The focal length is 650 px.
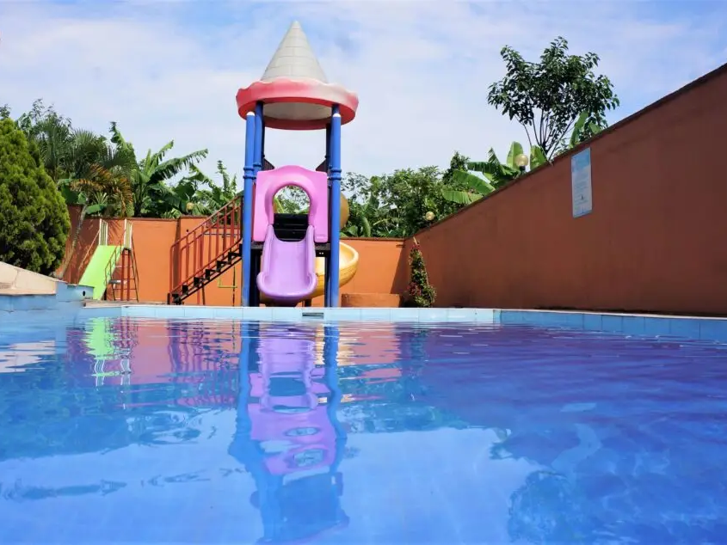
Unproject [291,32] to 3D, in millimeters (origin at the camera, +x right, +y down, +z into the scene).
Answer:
(-1542, -5123, 13839)

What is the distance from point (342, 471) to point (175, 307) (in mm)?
9214

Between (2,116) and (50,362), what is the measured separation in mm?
23105

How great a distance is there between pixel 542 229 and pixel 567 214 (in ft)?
3.00

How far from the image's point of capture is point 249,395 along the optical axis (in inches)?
105

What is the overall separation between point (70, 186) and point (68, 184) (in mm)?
126

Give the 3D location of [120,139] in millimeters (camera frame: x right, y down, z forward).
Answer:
(-7867, -4294, 20907)

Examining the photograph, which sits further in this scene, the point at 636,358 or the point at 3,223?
the point at 3,223

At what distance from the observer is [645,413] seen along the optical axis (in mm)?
2403

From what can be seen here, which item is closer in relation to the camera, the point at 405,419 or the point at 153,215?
the point at 405,419

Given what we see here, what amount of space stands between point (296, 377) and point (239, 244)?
11.5 meters

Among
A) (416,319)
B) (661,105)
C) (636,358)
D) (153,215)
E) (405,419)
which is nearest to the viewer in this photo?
(405,419)

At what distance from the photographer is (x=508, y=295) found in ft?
42.5

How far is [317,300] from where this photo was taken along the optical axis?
19092mm

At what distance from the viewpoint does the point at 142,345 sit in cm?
498

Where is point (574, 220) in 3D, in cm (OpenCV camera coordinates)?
(337, -83, 1045)

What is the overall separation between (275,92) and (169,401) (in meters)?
11.0

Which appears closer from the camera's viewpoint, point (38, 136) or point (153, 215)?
point (38, 136)

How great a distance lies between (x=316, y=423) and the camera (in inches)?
84.9

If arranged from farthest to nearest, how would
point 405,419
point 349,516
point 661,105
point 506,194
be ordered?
point 506,194
point 661,105
point 405,419
point 349,516

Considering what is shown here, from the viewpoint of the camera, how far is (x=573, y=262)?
10.3 meters

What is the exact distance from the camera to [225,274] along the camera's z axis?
17465 mm

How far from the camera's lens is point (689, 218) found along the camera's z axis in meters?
7.50
